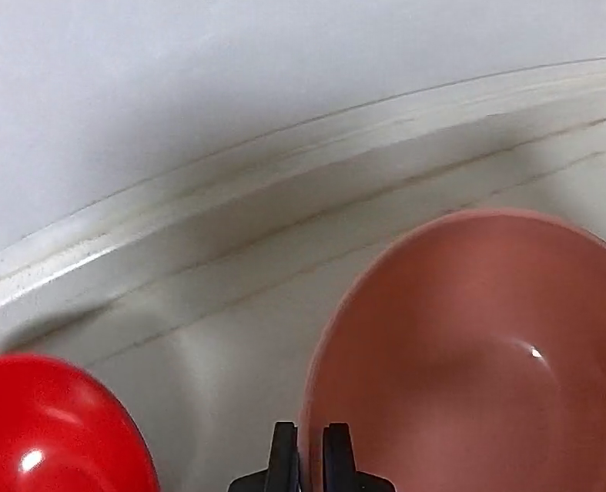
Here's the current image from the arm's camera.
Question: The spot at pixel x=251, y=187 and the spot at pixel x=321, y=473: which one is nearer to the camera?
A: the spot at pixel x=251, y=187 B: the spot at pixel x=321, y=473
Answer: B

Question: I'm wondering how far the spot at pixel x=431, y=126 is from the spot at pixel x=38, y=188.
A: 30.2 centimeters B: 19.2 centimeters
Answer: B

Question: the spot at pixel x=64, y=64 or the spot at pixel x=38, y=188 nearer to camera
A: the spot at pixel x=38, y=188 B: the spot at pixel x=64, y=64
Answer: B

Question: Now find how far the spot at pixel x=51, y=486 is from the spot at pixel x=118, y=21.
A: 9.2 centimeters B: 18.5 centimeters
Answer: B

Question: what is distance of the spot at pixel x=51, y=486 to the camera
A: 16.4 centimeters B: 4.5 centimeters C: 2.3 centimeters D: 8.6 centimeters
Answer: A

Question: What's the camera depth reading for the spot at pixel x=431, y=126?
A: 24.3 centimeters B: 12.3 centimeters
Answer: A

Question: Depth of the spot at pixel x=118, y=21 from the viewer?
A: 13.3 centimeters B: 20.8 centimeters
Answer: A

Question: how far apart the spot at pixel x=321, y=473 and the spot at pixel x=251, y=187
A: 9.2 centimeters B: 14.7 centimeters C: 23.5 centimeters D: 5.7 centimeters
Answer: B

